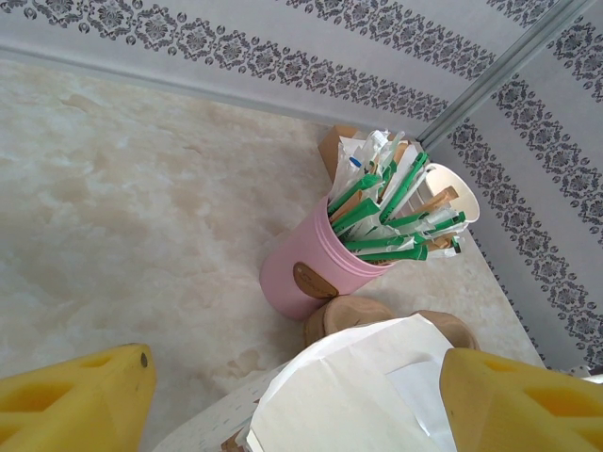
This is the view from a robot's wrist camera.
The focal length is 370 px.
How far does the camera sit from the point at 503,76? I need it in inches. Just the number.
32.0
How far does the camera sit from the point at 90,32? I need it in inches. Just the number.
19.9
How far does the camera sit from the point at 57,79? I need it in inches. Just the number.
19.1
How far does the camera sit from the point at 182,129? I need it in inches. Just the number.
21.7
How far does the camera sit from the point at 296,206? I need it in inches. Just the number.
22.9
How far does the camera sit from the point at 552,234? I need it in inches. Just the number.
29.1
